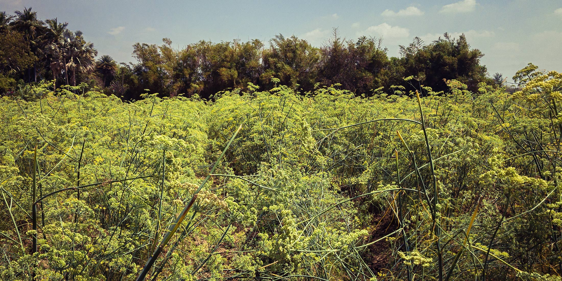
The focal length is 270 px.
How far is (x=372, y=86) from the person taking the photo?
730 inches

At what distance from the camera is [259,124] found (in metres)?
4.64

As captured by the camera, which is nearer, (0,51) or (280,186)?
(280,186)

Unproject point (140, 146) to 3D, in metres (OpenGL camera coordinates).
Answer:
(-1.14, -0.05, -2.21)

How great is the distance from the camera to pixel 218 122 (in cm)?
626

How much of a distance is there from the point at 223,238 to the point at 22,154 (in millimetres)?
3445

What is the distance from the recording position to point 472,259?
2.23m

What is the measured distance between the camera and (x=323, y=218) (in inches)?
122

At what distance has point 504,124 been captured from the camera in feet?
11.4

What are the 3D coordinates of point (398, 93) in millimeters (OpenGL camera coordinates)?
(5375, 2130, -12492)

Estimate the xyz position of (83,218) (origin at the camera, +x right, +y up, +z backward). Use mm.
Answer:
(-2095, -826, -2902)

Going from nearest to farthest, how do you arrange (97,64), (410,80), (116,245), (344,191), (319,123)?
1. (116,245)
2. (344,191)
3. (319,123)
4. (410,80)
5. (97,64)

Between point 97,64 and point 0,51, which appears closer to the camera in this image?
point 0,51

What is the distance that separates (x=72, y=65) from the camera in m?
25.6

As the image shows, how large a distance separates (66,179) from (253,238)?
195 centimetres

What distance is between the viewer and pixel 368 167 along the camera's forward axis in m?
4.06

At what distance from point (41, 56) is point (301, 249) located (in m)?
34.6

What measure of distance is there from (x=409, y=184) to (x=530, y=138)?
1.60 meters

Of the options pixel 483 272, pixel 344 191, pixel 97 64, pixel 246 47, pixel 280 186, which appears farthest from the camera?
pixel 97 64

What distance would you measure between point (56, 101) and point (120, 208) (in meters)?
7.62

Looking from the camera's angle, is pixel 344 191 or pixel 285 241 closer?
pixel 285 241

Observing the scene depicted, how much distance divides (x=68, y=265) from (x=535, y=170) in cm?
504

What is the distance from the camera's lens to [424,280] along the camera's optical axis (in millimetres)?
2529
